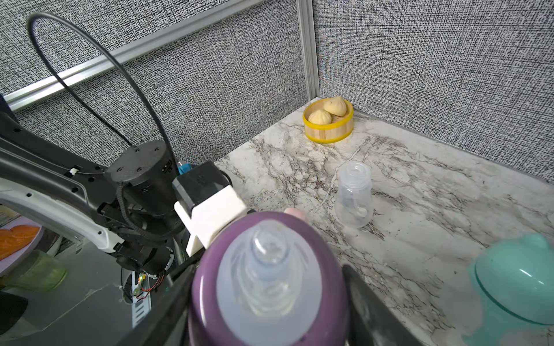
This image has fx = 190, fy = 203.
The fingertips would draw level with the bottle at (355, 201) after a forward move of 9 inches.
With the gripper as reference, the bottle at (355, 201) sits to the right.
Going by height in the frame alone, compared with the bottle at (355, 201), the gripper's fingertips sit lower.
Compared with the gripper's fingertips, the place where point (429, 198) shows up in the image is higher.
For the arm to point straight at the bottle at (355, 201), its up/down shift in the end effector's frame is 5 inches down.
